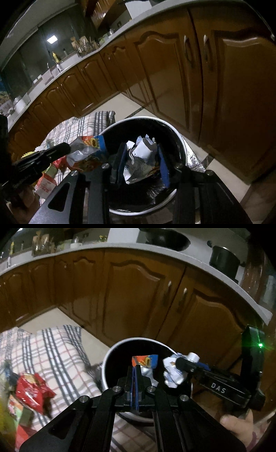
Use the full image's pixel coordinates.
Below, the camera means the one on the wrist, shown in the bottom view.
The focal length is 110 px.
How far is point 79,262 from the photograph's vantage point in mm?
559

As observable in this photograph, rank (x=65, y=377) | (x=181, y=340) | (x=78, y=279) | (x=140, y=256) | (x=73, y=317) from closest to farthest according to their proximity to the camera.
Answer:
1. (x=65, y=377)
2. (x=140, y=256)
3. (x=181, y=340)
4. (x=78, y=279)
5. (x=73, y=317)

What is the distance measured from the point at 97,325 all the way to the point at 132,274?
498mm

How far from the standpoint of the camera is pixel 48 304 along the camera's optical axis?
1.018m

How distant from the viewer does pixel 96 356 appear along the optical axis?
32.13 inches

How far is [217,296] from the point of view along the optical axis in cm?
29.8

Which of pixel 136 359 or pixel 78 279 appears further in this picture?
pixel 78 279

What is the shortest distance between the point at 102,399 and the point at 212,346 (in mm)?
536

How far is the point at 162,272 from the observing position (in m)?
0.373

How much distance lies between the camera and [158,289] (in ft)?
1.392

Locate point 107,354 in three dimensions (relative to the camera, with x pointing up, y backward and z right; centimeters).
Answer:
(-2.5, -20.8, -5.1)

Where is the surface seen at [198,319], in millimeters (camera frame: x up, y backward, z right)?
(100, -397, 288)

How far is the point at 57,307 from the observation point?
1142 mm

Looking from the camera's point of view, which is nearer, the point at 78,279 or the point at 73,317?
the point at 78,279

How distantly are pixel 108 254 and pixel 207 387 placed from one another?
676mm

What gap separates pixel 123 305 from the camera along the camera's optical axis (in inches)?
22.65

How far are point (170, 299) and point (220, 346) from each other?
0.341m
